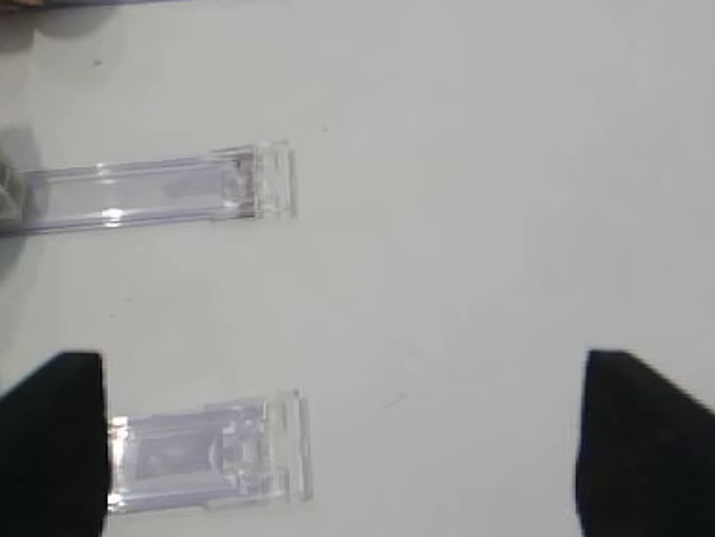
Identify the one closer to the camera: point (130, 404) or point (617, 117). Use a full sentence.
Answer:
Of point (617, 117) and point (130, 404), the one nearer the lens is point (130, 404).
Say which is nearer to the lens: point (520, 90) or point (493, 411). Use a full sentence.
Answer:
Looking at point (520, 90) and point (493, 411), the camera sits closer to point (493, 411).
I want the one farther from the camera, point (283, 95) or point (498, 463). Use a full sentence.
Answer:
Comparing how far point (283, 95) and point (498, 463) are from the camera, the farther is point (283, 95).
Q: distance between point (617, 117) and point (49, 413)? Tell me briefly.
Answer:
The Euclidean distance from point (617, 117) to point (49, 413) measures 0.361 meters.
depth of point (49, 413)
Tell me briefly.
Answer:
The photo places point (49, 413) at a depth of 0.099 meters.
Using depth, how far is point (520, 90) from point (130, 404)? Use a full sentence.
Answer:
The segment joining point (520, 90) and point (130, 404) has a length of 0.227 meters.
